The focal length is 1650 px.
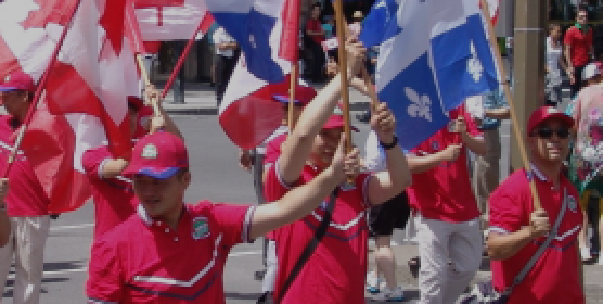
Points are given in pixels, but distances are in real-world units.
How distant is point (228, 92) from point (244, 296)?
4.07 meters

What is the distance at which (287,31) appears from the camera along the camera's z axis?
7.90 m

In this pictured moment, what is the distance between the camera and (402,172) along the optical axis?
6.67 meters

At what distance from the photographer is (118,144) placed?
323 inches

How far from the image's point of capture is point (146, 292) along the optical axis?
5629 mm

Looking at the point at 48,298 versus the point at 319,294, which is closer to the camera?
the point at 319,294

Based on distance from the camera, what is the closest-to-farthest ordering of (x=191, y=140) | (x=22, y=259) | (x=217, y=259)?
1. (x=217, y=259)
2. (x=22, y=259)
3. (x=191, y=140)

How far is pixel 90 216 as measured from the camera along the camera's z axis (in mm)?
17042

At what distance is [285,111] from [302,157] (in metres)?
2.84

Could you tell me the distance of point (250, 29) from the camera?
6760 mm

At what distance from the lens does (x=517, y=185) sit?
7320mm

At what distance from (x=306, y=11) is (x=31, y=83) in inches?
973

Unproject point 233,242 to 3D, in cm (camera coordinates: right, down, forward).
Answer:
(-24, 32, 589)

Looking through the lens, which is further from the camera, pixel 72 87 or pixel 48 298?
pixel 48 298

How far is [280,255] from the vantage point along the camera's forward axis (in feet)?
22.9

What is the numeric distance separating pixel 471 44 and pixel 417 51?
0.84ft

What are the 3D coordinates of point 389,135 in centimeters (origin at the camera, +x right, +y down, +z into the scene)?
(35, -7, 660)

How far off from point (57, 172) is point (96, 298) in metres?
2.91

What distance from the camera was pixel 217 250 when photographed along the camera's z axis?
5.83m

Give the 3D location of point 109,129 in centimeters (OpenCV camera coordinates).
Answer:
(-96, -11, 821)

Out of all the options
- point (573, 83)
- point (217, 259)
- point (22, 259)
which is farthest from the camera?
point (573, 83)

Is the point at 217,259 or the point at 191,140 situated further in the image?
the point at 191,140

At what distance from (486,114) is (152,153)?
762 cm
